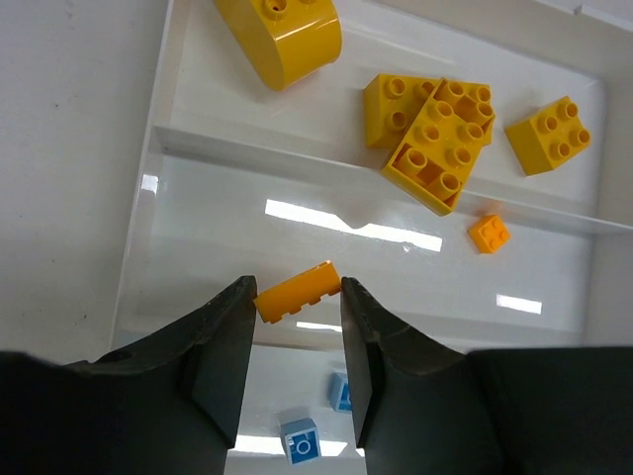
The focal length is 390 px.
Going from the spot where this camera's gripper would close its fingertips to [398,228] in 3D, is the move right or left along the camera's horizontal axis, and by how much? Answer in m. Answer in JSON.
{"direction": "right", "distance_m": 0.048}

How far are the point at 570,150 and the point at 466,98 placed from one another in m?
0.077

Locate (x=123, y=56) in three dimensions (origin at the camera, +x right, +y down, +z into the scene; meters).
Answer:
(-0.090, -0.085, 0.175)

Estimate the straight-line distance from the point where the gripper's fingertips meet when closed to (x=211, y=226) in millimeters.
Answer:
61

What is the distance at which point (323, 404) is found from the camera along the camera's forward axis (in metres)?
0.195

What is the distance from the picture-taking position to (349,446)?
199 millimetres

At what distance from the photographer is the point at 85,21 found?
17.2cm

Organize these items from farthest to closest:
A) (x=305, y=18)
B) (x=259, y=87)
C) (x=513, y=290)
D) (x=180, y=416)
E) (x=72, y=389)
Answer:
(x=513, y=290) → (x=259, y=87) → (x=305, y=18) → (x=180, y=416) → (x=72, y=389)

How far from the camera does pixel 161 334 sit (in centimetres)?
8.8

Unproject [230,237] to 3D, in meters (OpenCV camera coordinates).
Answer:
(-0.042, -0.002, 0.185)

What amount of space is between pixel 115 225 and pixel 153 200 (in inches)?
0.83

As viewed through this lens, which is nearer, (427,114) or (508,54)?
(427,114)

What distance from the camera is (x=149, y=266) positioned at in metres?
0.175

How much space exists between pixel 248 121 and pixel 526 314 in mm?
192

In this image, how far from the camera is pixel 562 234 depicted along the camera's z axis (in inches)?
9.28

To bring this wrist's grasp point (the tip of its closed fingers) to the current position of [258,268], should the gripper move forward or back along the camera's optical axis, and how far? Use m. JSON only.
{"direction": "forward", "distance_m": 0.039}

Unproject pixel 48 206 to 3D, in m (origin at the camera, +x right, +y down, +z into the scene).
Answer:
(-0.118, -0.016, 0.167)

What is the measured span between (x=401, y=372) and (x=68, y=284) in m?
0.165

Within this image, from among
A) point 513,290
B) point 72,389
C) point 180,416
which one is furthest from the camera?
point 513,290

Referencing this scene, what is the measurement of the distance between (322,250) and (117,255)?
96 millimetres

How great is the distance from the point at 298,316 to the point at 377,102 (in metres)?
0.111

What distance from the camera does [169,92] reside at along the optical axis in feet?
0.566

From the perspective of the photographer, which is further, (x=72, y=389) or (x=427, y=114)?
(x=427, y=114)

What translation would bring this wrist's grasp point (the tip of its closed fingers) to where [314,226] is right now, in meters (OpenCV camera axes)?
(0.004, -0.025, 0.046)

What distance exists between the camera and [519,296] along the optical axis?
22.7 centimetres

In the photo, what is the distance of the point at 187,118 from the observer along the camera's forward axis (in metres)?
0.180
